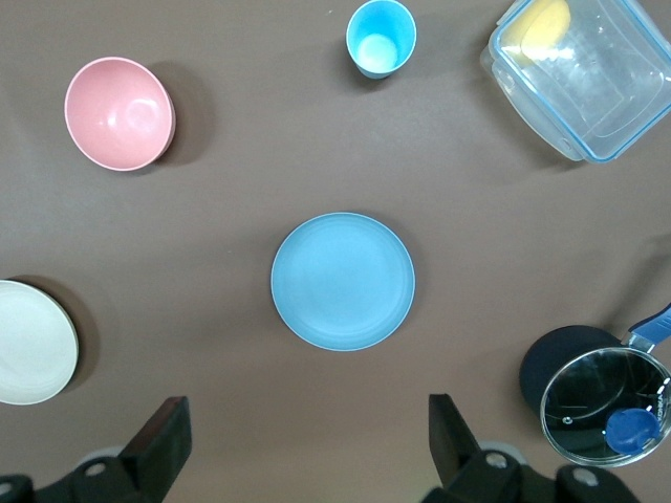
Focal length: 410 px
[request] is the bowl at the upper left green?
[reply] No, it's pink.
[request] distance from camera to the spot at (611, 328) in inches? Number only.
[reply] 22.9
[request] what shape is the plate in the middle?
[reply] It's round.
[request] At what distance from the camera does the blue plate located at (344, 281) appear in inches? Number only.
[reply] 22.9
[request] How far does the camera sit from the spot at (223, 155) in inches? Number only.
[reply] 21.9
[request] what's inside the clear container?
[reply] A yellow item.
